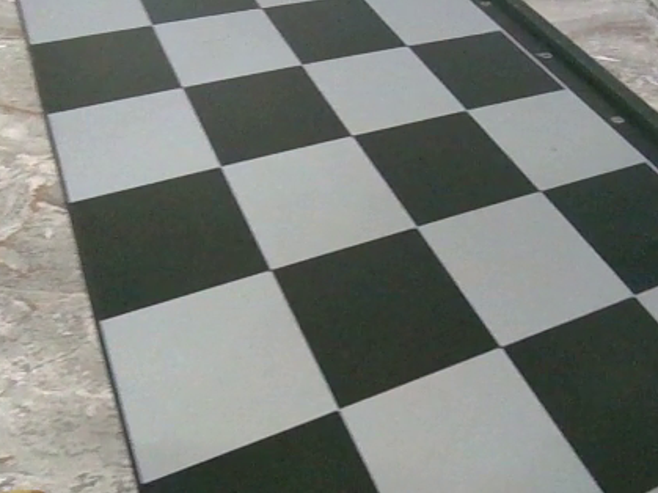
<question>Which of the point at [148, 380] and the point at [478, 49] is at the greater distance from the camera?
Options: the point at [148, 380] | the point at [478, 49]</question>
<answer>the point at [478, 49]</answer>
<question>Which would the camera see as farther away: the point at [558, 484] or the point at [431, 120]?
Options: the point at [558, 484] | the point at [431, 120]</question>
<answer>the point at [431, 120]</answer>
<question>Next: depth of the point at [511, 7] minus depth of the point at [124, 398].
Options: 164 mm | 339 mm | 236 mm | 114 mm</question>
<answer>114 mm</answer>
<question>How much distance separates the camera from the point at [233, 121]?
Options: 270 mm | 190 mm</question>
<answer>190 mm</answer>
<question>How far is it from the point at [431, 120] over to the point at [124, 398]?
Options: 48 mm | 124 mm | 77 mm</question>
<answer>124 mm</answer>
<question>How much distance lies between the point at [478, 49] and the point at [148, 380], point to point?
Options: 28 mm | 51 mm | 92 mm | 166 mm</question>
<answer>166 mm</answer>
